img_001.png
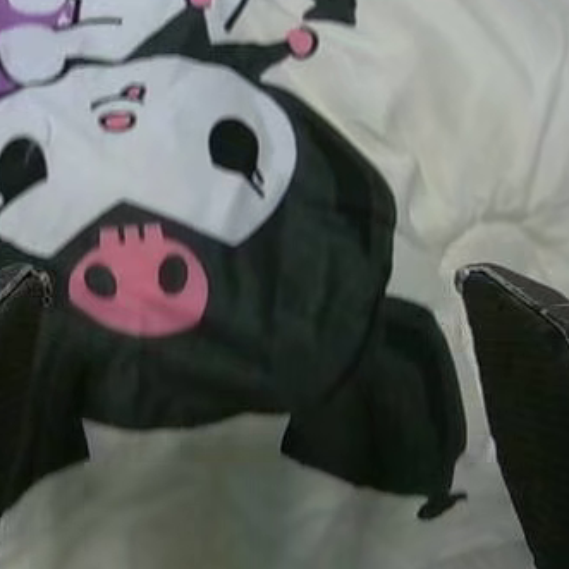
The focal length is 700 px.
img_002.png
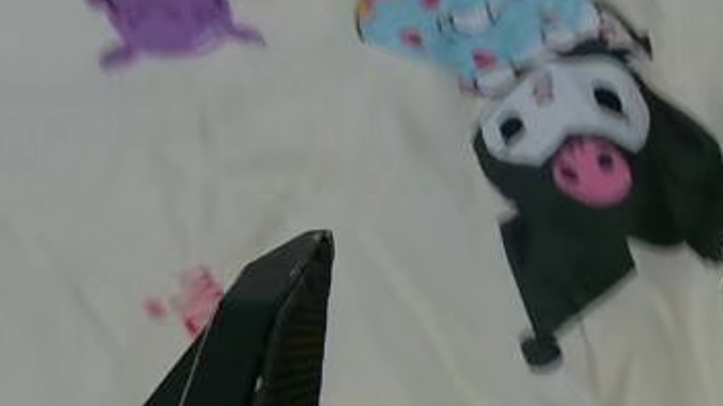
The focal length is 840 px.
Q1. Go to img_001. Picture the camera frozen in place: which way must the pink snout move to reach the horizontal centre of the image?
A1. Right

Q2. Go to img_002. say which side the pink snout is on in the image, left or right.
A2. Right

